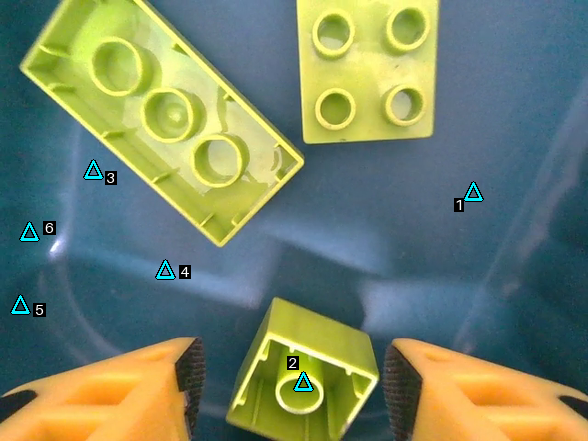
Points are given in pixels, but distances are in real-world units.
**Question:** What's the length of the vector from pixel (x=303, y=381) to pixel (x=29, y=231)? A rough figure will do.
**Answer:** about 9 centimeters

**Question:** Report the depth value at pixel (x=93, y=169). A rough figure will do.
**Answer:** about 10 centimeters

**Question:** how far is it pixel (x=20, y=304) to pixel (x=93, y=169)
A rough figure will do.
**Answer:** about 4 centimeters

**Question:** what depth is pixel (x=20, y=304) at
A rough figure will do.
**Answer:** about 10 centimeters

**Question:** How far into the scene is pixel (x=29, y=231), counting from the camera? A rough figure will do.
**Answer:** about 10 centimeters

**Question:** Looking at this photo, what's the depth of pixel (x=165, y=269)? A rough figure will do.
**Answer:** about 11 centimeters

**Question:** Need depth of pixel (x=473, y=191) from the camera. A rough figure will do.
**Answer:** about 10 centimeters

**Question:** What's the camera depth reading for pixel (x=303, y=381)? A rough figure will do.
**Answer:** about 10 centimeters

